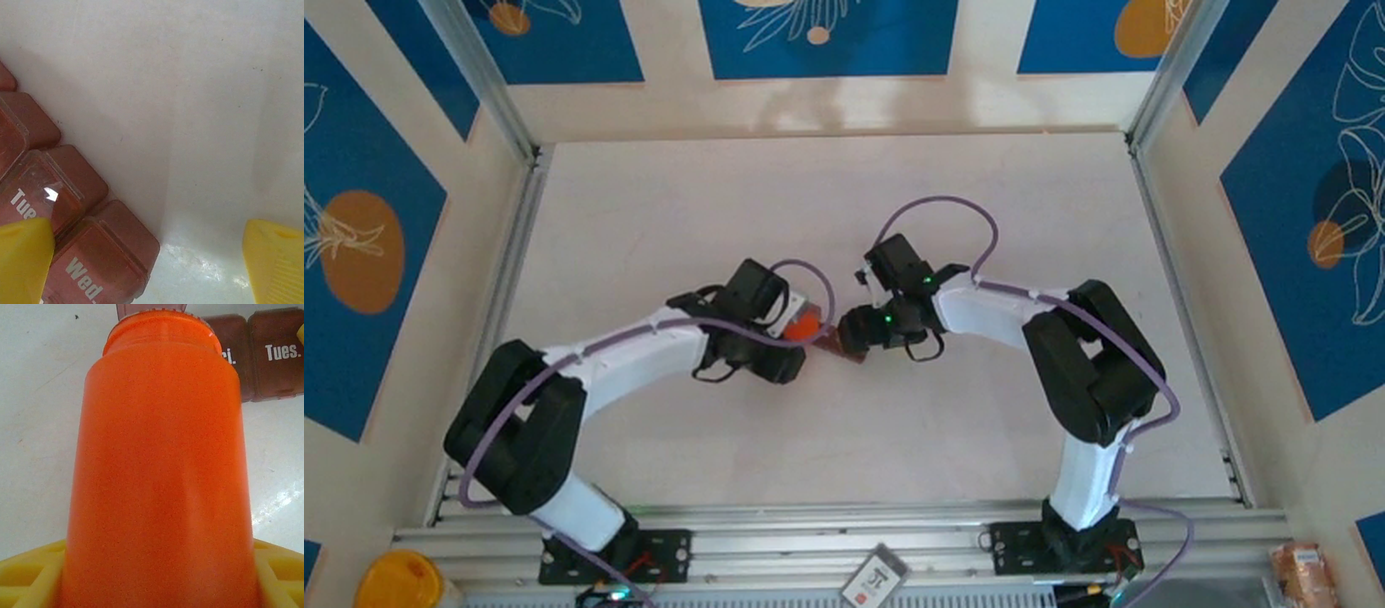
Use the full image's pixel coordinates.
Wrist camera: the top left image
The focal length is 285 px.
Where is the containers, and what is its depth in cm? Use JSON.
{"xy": [36, 174], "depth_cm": 9.3}
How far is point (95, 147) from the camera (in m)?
0.110
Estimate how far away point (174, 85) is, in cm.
9.8
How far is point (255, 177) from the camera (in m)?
0.093
